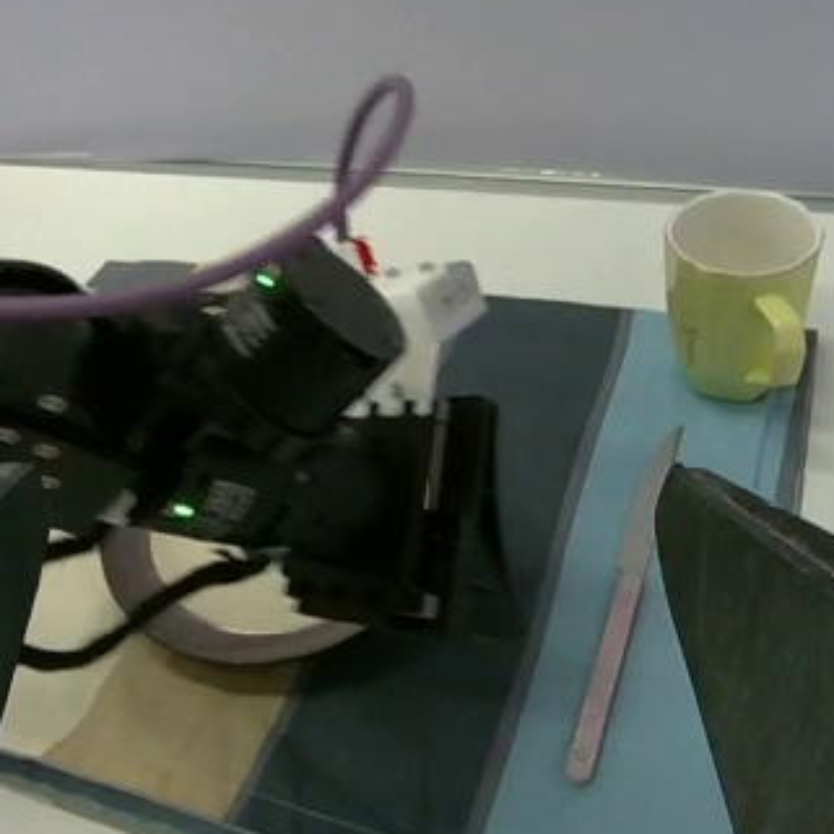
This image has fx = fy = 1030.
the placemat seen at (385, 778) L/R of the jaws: Right.
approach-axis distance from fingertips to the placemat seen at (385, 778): 3.1 in.
